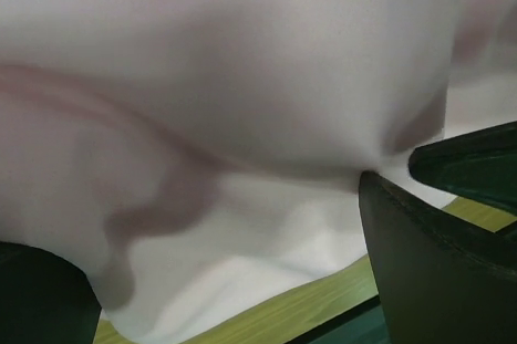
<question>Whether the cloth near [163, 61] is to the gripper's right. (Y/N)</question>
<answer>N</answer>
